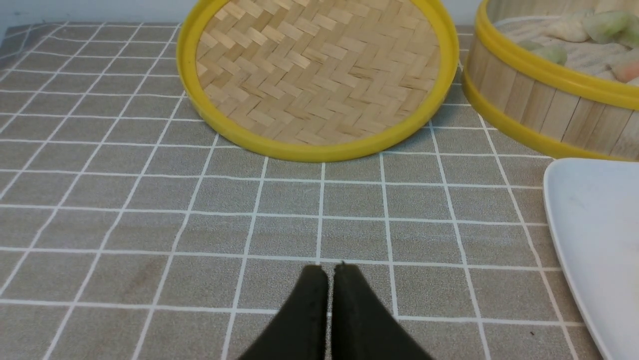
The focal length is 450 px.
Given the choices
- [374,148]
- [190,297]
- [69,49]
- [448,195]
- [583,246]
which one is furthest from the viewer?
[69,49]

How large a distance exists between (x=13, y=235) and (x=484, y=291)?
0.313 m

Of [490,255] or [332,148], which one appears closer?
[490,255]

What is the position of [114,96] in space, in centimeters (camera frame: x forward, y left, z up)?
(44.4, 20.3, 8.7)

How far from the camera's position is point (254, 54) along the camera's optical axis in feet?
1.441

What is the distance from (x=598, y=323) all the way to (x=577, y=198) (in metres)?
0.104

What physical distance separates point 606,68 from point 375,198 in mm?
272

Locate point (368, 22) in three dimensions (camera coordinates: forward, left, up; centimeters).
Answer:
(46.4, -4.8, 16.7)

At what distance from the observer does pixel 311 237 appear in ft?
1.011

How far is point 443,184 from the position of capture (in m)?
0.351

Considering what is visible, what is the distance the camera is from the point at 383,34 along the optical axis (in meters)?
0.454

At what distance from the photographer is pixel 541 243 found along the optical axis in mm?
306

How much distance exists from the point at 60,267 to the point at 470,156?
0.312m

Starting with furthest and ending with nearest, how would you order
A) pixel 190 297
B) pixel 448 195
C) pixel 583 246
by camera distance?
pixel 448 195 → pixel 583 246 → pixel 190 297

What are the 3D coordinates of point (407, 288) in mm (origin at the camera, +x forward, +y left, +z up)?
(278, -53, -64)

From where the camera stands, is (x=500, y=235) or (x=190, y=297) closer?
(x=190, y=297)

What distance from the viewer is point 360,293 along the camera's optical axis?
0.097 metres

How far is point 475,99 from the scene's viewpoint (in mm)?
425

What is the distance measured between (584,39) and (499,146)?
0.188 metres

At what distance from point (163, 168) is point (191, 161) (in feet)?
0.074

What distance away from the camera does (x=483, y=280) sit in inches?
11.15

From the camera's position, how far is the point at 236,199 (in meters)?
0.336
